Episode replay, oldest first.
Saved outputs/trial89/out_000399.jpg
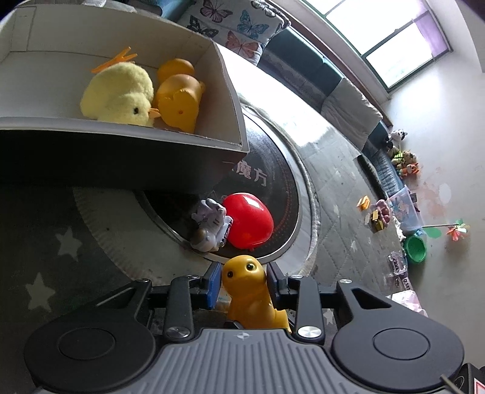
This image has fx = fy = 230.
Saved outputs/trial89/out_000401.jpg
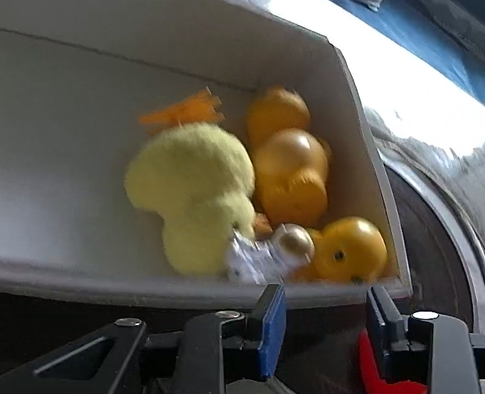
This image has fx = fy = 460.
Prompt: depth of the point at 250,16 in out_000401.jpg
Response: 0.281 metres

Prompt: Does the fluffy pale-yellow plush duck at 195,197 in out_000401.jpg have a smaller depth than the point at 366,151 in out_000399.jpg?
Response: yes

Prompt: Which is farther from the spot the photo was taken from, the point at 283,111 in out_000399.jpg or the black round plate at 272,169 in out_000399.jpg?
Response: the point at 283,111 in out_000399.jpg

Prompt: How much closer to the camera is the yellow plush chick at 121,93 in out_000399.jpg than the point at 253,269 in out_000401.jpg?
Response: 0.068 metres

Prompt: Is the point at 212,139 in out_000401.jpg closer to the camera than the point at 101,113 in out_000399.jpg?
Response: no

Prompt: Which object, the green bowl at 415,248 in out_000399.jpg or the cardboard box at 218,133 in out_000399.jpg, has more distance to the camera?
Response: the green bowl

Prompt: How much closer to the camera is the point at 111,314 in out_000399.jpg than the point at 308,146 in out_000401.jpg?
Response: 0.192 metres

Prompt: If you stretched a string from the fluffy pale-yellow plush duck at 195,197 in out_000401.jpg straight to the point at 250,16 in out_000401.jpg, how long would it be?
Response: 0.137 metres

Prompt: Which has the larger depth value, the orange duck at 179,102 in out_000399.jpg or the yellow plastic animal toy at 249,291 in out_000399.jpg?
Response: the orange duck

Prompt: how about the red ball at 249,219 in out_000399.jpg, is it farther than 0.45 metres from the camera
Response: no

